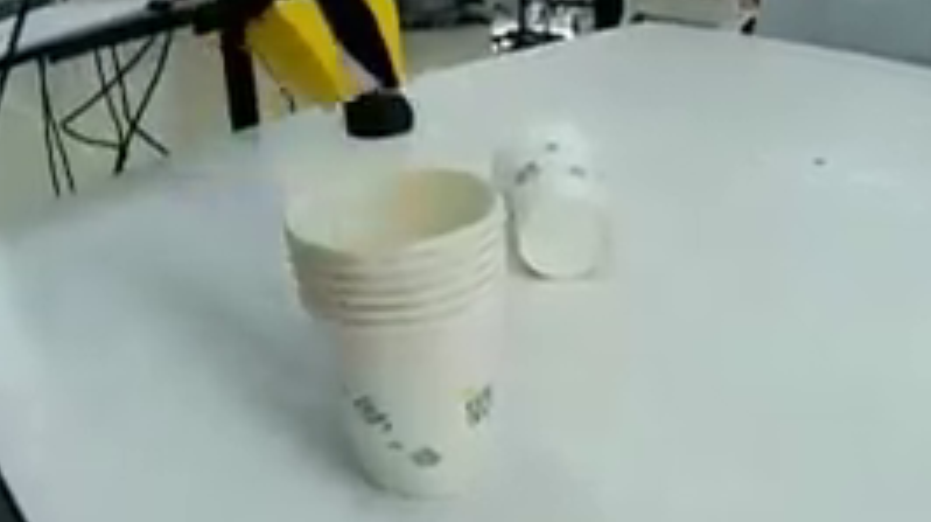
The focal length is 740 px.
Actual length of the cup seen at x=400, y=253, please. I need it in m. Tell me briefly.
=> Looks like 0.118 m.
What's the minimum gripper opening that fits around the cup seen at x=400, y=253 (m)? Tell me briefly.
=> Around 0.057 m, I'd say.
